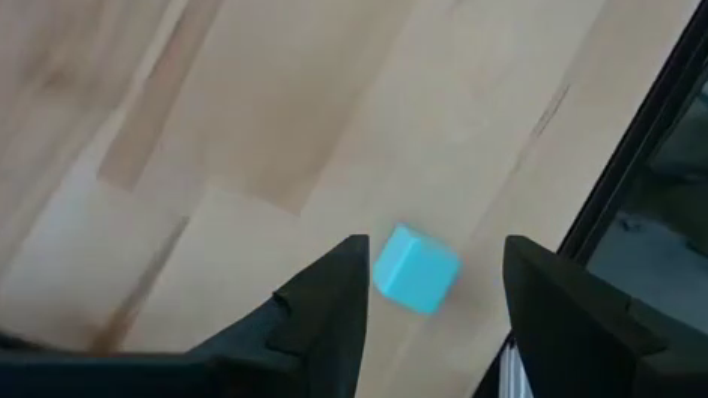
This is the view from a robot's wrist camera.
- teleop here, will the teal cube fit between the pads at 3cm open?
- No
